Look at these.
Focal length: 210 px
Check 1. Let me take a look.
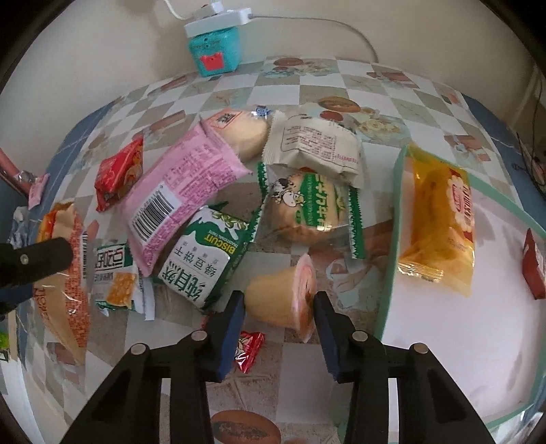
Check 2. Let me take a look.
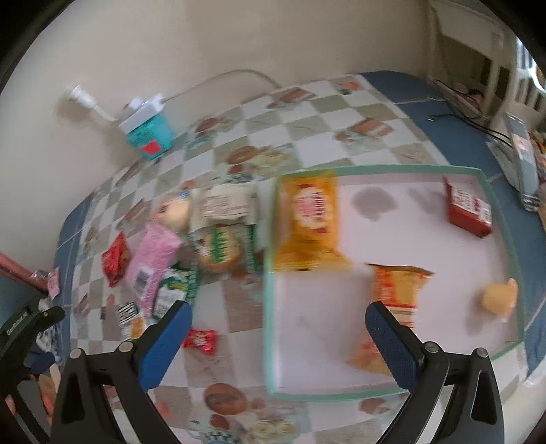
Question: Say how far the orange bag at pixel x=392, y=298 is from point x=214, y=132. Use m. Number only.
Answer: 0.416

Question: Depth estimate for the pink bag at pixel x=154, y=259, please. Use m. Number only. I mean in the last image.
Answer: 0.211

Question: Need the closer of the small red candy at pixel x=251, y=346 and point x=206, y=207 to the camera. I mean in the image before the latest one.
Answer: small red candy at pixel x=251, y=346

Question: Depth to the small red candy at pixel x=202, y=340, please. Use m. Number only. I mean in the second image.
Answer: 0.198

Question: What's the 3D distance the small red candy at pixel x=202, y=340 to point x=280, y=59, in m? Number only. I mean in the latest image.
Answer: 0.531

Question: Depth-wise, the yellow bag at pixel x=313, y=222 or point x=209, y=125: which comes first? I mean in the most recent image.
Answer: yellow bag at pixel x=313, y=222

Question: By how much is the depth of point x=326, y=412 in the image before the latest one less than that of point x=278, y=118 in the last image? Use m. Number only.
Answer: 0.237

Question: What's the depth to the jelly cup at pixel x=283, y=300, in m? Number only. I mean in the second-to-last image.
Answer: 0.098

